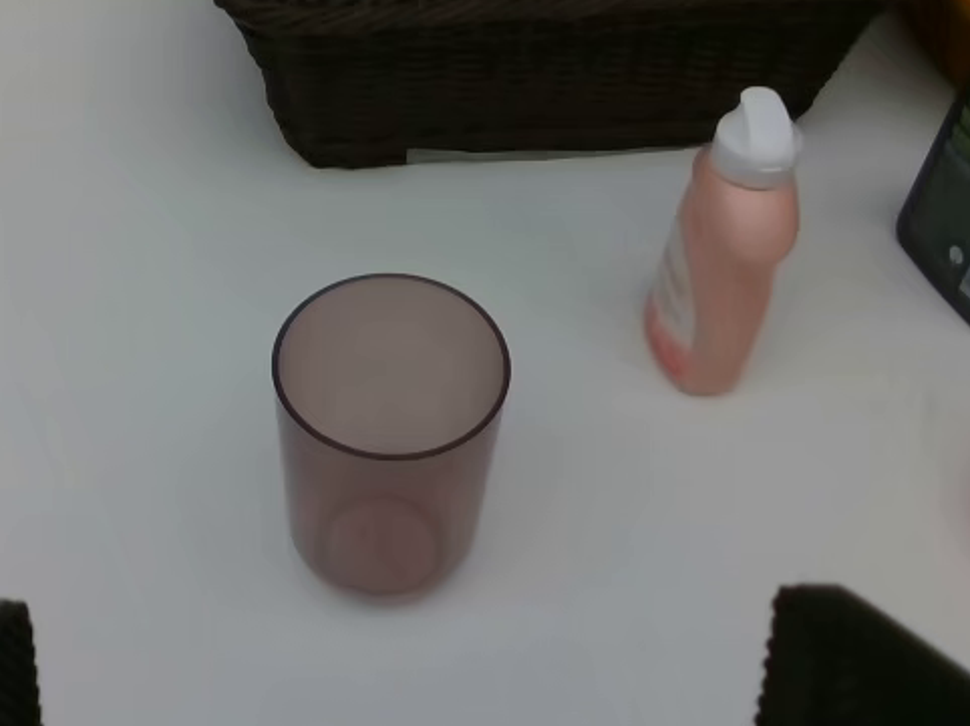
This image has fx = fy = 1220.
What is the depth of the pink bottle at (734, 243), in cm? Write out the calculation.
True size ≈ 4.0 cm
Opposite edges: (676, 223), (782, 260)
Size in the image = sqrt((782 - 676)^2 + (260 - 223)^2) = 112 px
Depth = focal length * true size / size in the image = 1220 * 4.0 / 112 = 43.6 cm
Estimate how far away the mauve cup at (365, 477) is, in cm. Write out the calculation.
True size ≈ 10.5 cm
Opposite edges: (341, 586), (412, 276)
Size in the image = sqrt((412 - 341)^2 + (586 - 276)^2) = 318 px
Depth = focal length * true size / size in the image = 1220 * 10.5 / 318 = 40.3 cm
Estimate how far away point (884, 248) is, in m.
0.528
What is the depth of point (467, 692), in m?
0.393
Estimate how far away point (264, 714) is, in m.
0.386
